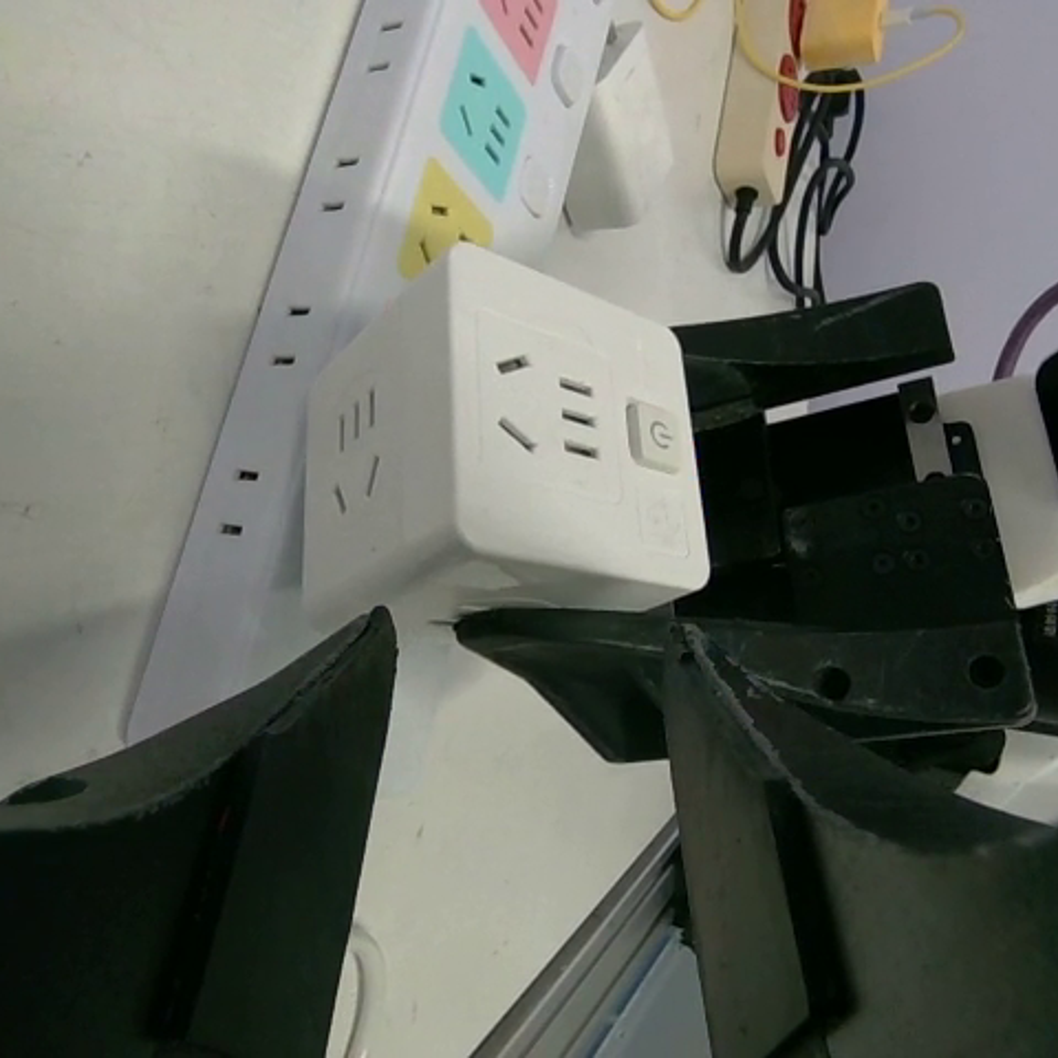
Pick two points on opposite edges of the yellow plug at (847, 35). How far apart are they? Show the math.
True span ≈ 4.4 cm
Edge pixels: (803, 35), (882, 35)
Apparent span = 882 - 803 = 79 px
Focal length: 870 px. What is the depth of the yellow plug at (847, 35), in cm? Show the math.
Distance from the camera = focal length × true span / apparent span = 870 × 4.4 / 79 = 48.5 cm
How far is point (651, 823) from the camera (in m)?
0.50
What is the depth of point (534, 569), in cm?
14.5
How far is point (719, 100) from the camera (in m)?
0.49
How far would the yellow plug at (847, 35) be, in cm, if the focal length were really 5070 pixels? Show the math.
Distance from the camera = focal length × true span / apparent span = 5070 × 4.4 / 79 = 282.4 cm
